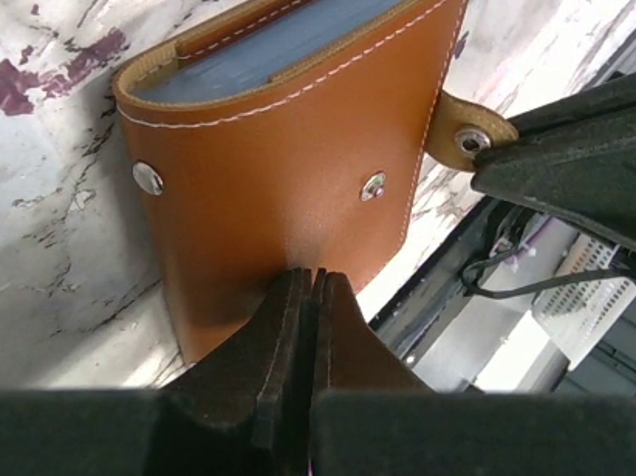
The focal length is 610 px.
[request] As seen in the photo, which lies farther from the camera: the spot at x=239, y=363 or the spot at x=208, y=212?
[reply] The spot at x=208, y=212.
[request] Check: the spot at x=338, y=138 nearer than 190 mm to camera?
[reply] Yes.
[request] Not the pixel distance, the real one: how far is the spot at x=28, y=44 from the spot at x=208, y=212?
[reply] 41 mm.
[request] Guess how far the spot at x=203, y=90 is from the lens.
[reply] 100 mm.
